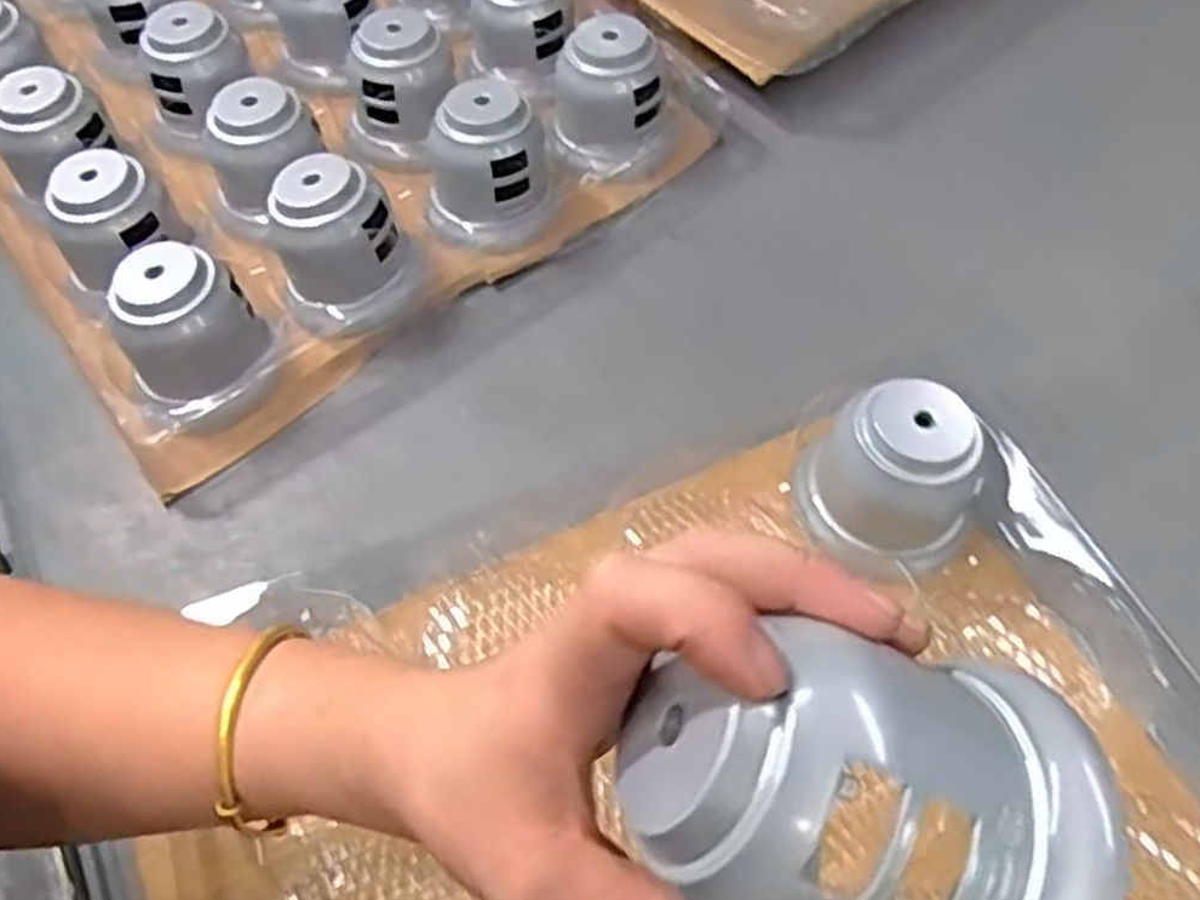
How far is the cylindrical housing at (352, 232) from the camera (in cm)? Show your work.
Edges: (307, 155), (369, 323)
True span ≈ 10.6 cm
Span in pixels = √((369 - 307)² + (323 - 155)²) = 179 px
Focal length ≈ 960 px
Depth = focal length · true span / span in pixels = 960 · 10.6 / 179 = 56.8 cm
